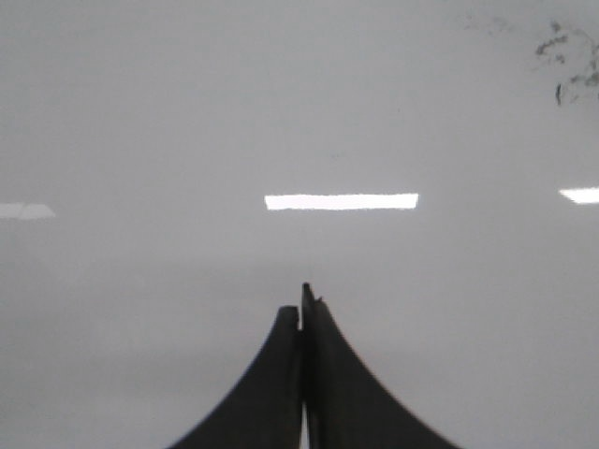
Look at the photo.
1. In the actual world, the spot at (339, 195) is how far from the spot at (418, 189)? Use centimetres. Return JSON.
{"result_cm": 5.4}
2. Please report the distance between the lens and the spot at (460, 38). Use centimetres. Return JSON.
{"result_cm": 32.5}
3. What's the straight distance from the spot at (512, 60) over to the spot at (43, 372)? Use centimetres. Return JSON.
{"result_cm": 39.1}
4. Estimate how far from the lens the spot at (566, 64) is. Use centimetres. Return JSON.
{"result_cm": 32.2}
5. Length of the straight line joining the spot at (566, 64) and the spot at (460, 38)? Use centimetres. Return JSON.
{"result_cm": 7.5}
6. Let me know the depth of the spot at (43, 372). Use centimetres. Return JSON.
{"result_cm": 32.2}
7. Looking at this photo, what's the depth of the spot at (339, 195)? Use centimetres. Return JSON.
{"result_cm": 31.2}
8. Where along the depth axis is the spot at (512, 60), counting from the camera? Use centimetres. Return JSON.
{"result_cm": 32.3}
